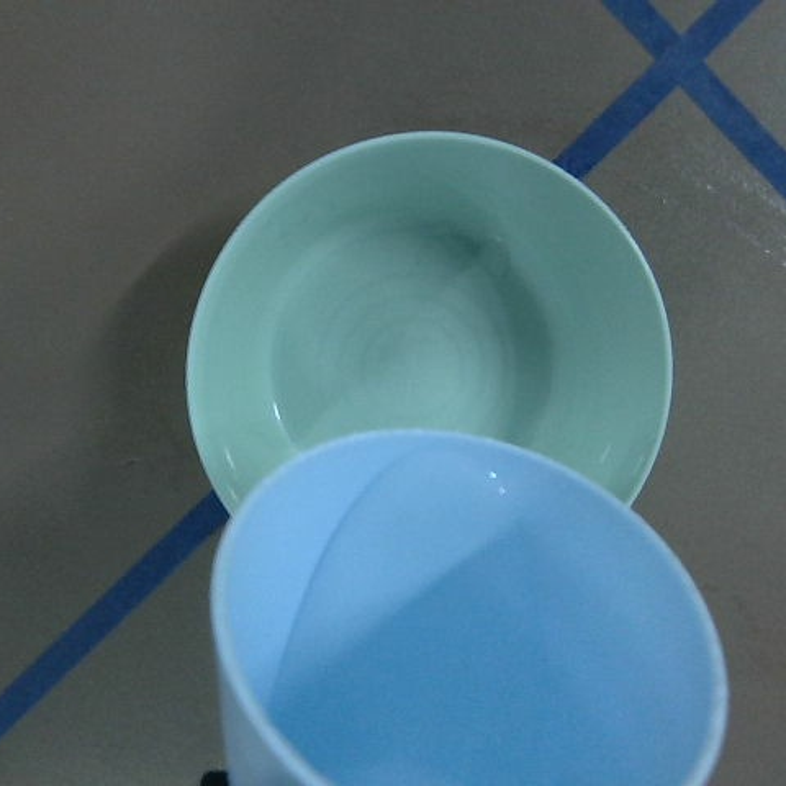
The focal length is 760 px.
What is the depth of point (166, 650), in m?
0.24
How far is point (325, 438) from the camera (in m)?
0.23
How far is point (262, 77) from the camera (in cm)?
22.5
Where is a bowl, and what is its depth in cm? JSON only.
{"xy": [429, 279], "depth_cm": 22.6}
